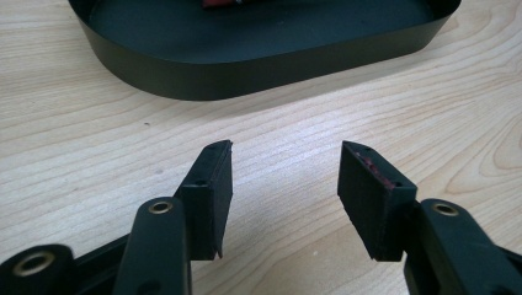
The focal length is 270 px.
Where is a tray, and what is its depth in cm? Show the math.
Position in the image: (191, 53)
Endpoints: (94, 50), (417, 50)
Size in the image = 417 - 94 = 323 px
Real size: about 23.1 cm
Distance = focal length * real size / size in the image = 270 * 23.1 / 323 = 19.3 cm
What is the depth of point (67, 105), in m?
0.147
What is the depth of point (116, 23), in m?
0.182
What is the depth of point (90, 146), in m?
0.137
